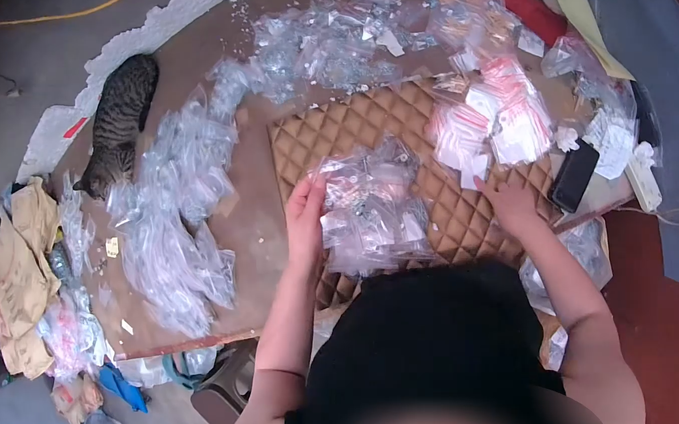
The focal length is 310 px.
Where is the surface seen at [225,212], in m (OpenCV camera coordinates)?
(-0.284, 0.000, 0.733)

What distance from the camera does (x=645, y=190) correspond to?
425mm

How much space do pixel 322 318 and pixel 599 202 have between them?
711 millimetres

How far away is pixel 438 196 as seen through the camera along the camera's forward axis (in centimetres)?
59.4

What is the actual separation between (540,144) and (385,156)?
1.064ft

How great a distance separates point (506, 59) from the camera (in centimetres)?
51.0

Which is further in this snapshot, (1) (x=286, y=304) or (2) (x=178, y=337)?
(2) (x=178, y=337)

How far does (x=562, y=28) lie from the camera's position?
1.499 feet

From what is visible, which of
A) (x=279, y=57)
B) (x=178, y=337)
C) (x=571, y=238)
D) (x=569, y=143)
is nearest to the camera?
(x=569, y=143)

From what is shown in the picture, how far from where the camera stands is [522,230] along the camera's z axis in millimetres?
432

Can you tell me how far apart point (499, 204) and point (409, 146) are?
211 mm

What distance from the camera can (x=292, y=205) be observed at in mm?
426

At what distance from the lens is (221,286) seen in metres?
0.70

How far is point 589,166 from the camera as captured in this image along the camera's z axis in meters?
0.49

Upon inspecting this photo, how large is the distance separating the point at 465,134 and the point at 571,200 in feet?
0.90

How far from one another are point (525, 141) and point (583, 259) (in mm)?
504

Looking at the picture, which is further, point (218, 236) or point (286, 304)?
point (218, 236)

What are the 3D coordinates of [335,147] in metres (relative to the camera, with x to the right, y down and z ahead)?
(-0.010, -0.134, 0.634)

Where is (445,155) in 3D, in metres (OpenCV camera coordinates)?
(0.207, -0.113, 0.577)

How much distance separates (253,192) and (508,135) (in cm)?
57.1

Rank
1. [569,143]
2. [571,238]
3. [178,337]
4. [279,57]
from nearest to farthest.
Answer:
[569,143]
[279,57]
[571,238]
[178,337]

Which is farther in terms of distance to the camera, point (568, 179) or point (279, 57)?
point (279, 57)

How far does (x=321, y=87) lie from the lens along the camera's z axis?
0.63m
